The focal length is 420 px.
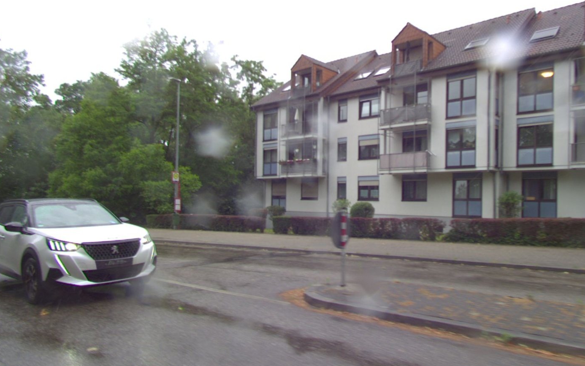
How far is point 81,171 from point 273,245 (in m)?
22.7

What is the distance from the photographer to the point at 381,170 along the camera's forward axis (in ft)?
82.9

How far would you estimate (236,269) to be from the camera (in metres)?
22.4

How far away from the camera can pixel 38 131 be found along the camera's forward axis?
139 feet

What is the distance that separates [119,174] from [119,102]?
5.65 metres

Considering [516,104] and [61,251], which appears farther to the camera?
[516,104]

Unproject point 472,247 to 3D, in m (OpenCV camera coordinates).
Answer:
(5.56, 1.95, 12.57)

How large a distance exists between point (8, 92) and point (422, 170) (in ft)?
162

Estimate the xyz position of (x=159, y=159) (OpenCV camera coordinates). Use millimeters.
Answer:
(-8813, -1495, 28977)

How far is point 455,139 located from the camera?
22977mm

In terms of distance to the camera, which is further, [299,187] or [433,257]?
[299,187]

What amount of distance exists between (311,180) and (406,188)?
25.7ft

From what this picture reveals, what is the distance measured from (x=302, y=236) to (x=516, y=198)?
36.9 ft

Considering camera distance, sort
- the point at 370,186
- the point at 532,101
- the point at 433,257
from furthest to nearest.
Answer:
the point at 370,186 > the point at 532,101 > the point at 433,257

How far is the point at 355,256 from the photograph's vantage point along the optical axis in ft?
40.3

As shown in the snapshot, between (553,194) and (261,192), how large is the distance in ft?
86.5

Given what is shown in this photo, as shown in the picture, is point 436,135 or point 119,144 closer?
point 436,135

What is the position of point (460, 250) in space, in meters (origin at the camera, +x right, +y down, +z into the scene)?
(4.92, 1.92, 11.93)

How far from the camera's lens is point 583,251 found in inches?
436

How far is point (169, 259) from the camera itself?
36.6 ft

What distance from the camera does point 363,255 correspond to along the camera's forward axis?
40.3 feet

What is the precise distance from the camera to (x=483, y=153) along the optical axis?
2147cm

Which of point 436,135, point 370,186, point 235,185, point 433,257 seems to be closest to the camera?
point 433,257
